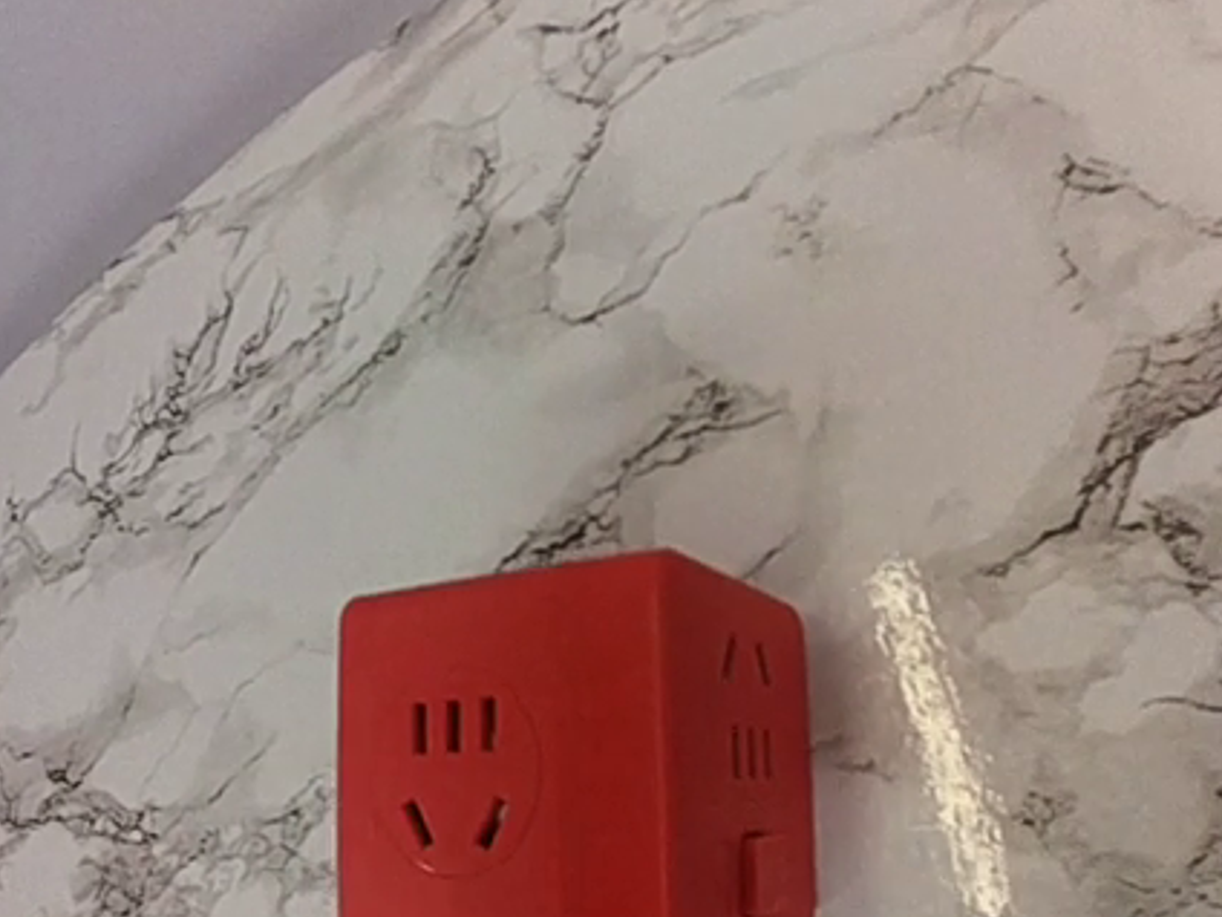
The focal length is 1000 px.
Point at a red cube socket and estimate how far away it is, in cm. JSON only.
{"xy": [566, 768], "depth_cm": 13.1}
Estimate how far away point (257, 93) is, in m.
0.320
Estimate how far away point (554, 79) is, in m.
0.247
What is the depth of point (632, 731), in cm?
12.8
